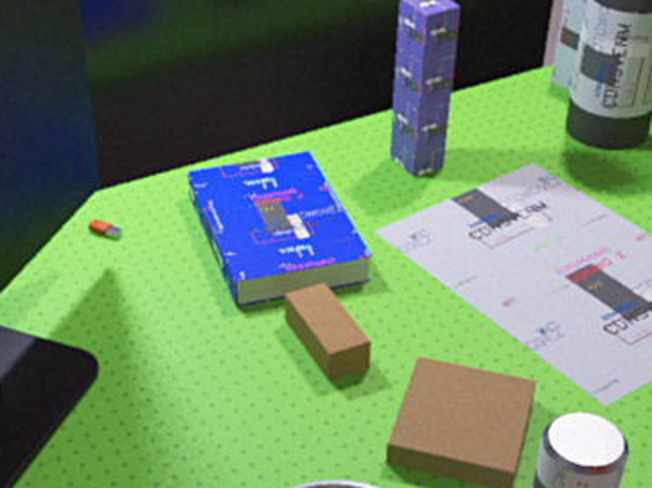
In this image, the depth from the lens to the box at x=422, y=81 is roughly 117.6 centimetres.
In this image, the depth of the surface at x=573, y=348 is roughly 102.8 centimetres.
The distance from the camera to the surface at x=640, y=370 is 100.8 centimetres.
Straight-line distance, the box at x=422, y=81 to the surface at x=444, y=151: 9.6 centimetres.
